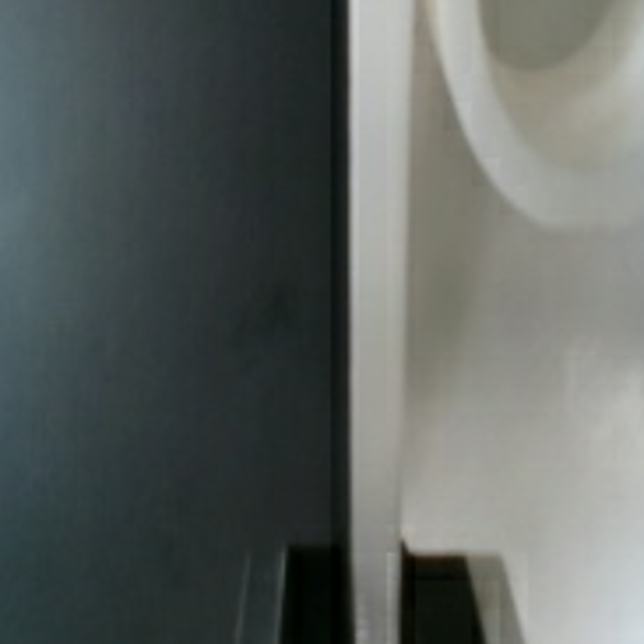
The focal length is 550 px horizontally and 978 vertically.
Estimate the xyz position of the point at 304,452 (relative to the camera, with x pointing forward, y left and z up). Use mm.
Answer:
(116, 4, -15)

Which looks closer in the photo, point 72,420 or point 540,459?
point 540,459

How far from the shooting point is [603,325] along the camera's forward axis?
0.080 metres

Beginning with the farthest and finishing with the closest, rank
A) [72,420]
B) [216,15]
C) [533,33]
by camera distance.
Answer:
[72,420] → [216,15] → [533,33]

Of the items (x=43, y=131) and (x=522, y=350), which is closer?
(x=522, y=350)

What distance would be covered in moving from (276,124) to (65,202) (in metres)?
0.044

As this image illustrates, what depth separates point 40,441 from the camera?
0.125 meters

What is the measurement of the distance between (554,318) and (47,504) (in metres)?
0.110

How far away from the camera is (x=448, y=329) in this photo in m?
0.082

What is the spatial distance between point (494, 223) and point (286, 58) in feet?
0.134

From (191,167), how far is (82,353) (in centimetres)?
3.5

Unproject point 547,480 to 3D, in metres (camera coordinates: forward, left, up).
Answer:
(0.086, -0.035, -0.014)

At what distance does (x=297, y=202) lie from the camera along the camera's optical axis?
0.104 meters

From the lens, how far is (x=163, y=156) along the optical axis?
0.106 m

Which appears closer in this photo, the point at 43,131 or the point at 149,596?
the point at 43,131

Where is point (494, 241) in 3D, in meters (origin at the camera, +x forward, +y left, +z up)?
(0.079, -0.025, 0.007)

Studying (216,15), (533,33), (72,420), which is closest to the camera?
(533,33)

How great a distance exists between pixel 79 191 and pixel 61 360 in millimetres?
22

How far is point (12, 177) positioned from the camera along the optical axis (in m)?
0.111

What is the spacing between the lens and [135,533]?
0.417ft

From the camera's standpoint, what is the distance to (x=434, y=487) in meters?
0.088

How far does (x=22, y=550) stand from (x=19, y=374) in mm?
26

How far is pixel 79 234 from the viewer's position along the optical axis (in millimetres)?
112
